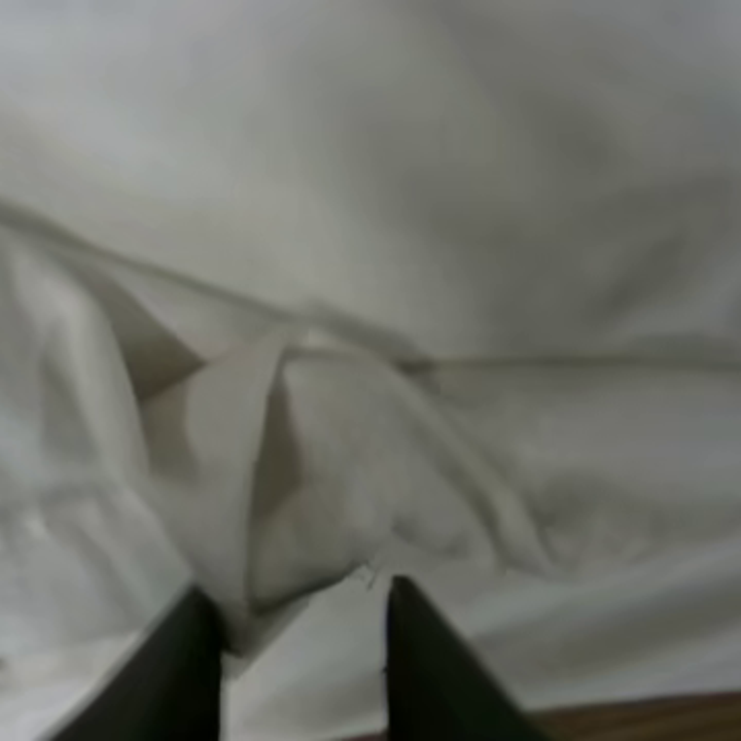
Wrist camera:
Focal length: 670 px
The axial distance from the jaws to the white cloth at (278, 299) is 0.042 meters.
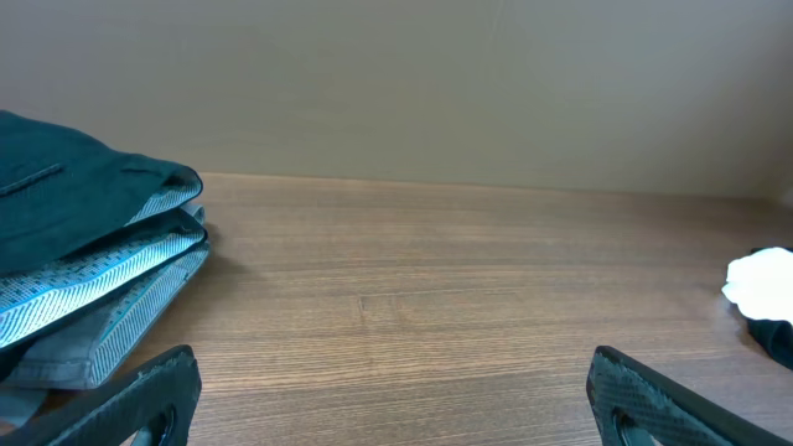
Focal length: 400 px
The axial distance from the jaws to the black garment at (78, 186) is 0.209 meters.
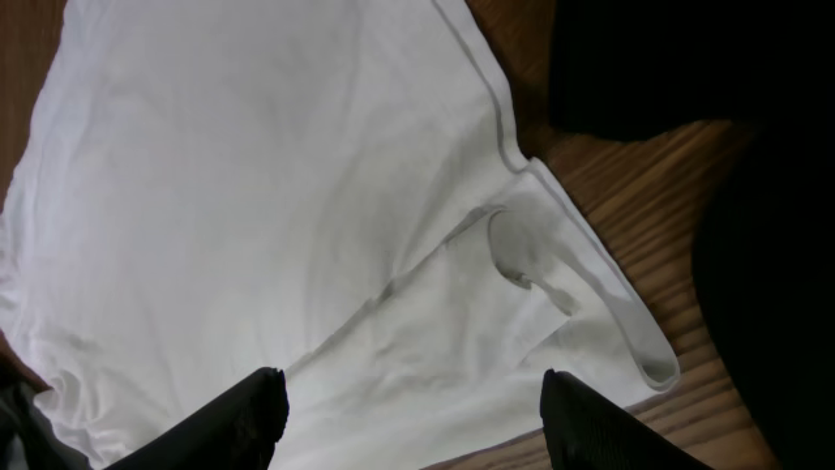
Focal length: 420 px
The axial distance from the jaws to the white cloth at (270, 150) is 0.146 meters.
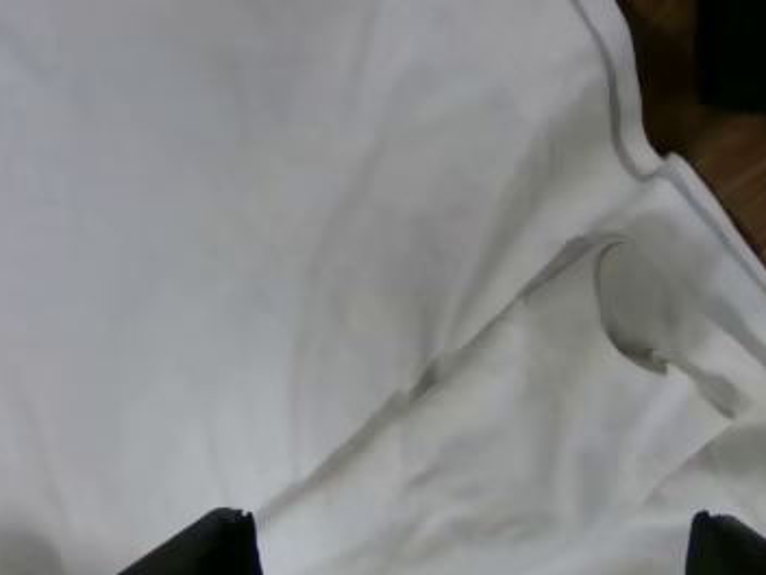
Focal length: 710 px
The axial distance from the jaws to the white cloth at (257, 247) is 0.143 meters.
